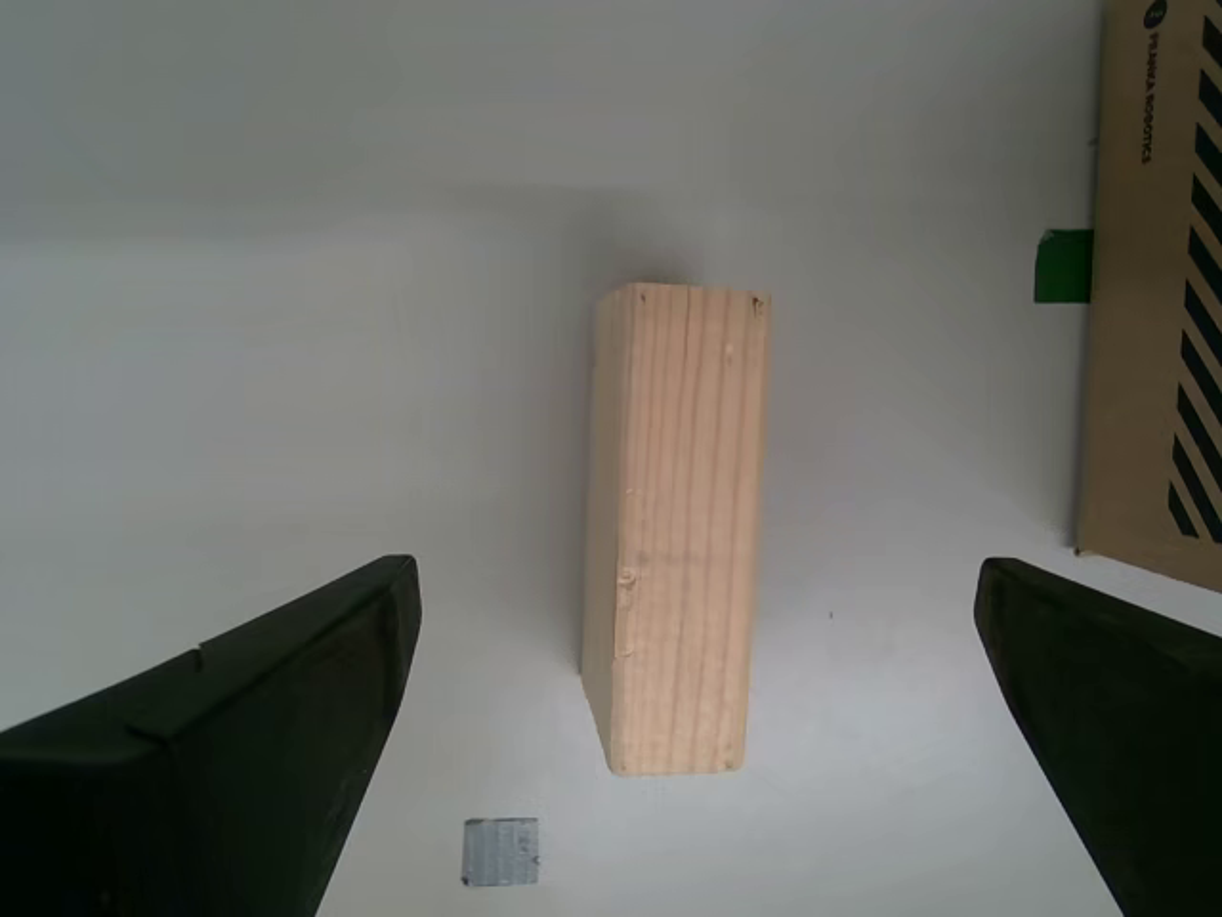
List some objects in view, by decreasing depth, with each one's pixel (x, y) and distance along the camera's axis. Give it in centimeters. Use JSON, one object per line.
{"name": "green tape piece", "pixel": [1064, 258], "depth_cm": 26.1}
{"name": "gray tape piece", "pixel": [497, 853], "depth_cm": 25.3}
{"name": "brown cardboard box", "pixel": [1152, 474], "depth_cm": 24.0}
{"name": "wooden block", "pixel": [680, 373], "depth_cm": 18.2}

